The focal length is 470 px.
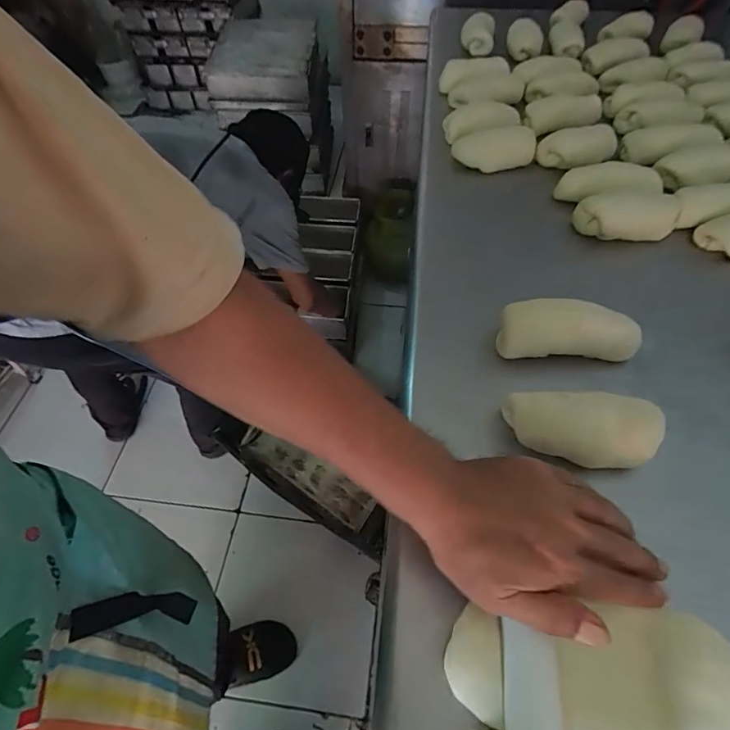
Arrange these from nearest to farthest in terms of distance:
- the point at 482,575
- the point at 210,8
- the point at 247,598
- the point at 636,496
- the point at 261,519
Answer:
the point at 482,575, the point at 636,496, the point at 247,598, the point at 261,519, the point at 210,8

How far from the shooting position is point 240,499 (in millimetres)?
1343

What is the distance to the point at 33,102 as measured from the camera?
0.181m

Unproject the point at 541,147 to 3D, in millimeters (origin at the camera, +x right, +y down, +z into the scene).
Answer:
(246, -302, 647)

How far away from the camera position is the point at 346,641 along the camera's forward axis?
3.646 feet

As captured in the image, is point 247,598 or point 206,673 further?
point 247,598

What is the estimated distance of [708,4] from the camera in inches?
45.63

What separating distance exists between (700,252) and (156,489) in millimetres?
1369

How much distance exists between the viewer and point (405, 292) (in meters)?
1.766

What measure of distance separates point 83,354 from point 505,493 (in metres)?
0.742

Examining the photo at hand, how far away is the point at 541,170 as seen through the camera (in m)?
0.641

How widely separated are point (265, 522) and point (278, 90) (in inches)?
63.82

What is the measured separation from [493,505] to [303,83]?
195.2cm

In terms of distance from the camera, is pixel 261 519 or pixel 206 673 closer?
pixel 206 673

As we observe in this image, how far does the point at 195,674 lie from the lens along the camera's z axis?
54.9 centimetres

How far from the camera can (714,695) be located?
266 millimetres

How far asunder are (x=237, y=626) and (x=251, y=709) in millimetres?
169

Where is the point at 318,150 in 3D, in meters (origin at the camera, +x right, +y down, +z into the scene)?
(-0.204, -0.935, 2.026)

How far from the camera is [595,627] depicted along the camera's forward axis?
27.0 centimetres

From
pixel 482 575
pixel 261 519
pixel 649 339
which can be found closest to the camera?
pixel 482 575

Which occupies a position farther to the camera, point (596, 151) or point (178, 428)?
point (178, 428)

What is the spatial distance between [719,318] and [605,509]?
299 millimetres

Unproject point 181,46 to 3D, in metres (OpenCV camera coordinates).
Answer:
(-0.921, -1.599, 2.328)
